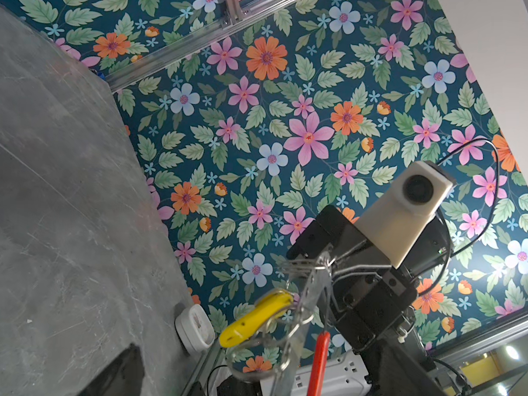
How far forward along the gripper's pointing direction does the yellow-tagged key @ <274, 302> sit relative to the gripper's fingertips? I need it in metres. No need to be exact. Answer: approx. 0.06 m
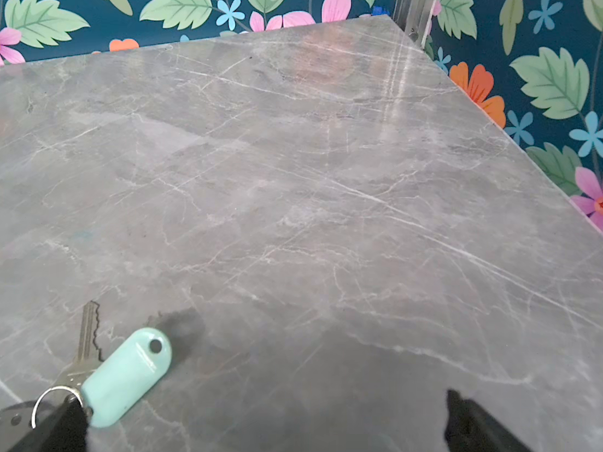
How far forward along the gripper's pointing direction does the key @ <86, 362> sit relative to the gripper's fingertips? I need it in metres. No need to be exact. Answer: approx. 0.07 m
